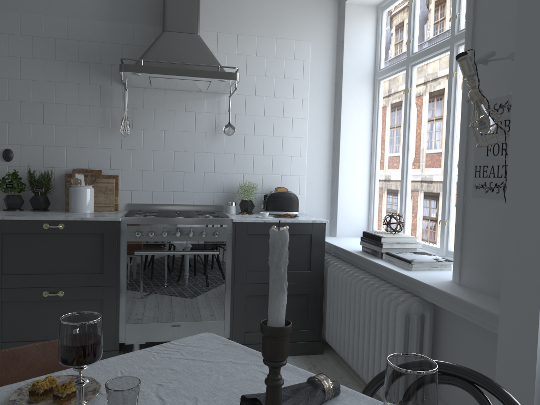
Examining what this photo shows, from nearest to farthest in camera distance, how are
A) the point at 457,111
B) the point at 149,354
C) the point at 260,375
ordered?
1. the point at 260,375
2. the point at 149,354
3. the point at 457,111

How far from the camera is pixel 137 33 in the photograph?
3.76m

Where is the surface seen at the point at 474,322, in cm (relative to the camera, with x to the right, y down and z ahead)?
(90, 53, 206)

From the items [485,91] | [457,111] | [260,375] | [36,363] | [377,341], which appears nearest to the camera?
[260,375]

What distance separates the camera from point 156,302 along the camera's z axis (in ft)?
10.9

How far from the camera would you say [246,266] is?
343cm

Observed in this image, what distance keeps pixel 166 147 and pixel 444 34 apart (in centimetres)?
225

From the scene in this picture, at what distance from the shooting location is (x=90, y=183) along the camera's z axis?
361 cm

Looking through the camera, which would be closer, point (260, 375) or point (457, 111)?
point (260, 375)

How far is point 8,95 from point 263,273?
2.38 metres

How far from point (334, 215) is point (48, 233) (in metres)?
2.30

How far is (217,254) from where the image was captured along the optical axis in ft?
11.1

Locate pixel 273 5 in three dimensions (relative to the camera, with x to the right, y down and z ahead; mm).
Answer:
(34, -1681, 3980)

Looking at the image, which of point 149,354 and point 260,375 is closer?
point 260,375

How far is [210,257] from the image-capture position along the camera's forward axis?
11.1ft

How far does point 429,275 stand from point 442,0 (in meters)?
1.91

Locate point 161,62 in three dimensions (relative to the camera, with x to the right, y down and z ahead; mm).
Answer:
(-762, -979, 3271)

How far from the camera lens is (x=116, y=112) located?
12.3ft

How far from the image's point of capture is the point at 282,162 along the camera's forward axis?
4.07 meters

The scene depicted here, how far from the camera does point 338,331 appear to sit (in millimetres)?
3328

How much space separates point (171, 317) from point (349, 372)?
51.9 inches

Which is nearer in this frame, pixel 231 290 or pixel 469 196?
pixel 469 196

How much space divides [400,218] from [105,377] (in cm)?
287
